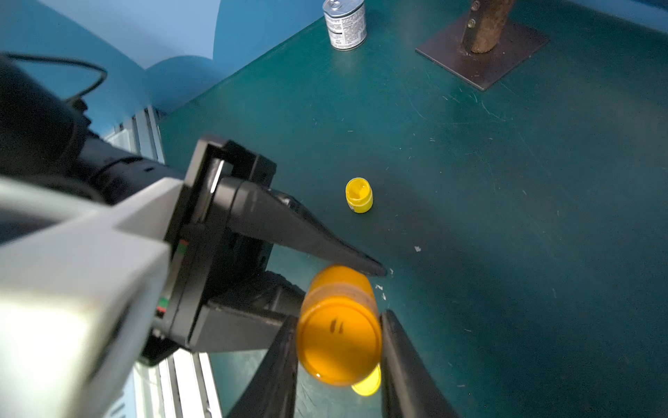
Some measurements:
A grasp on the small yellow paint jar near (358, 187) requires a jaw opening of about 0.032 m.
